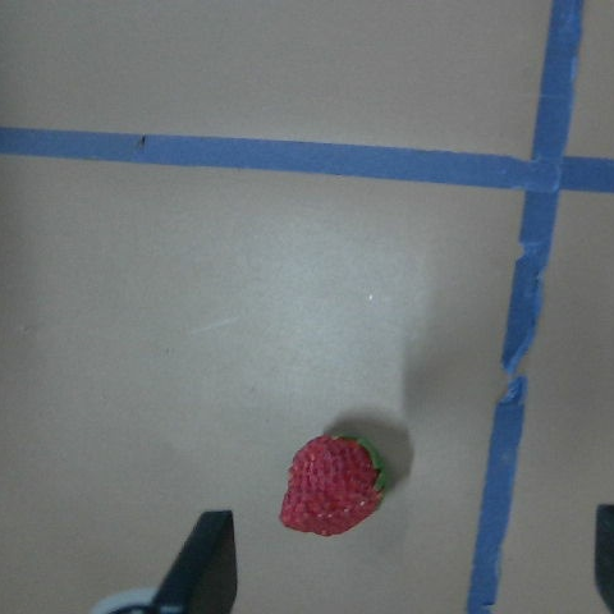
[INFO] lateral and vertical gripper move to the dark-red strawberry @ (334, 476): Left: 2.2 cm and up: 0.3 cm
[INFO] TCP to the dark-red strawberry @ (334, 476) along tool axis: 2.6 cm
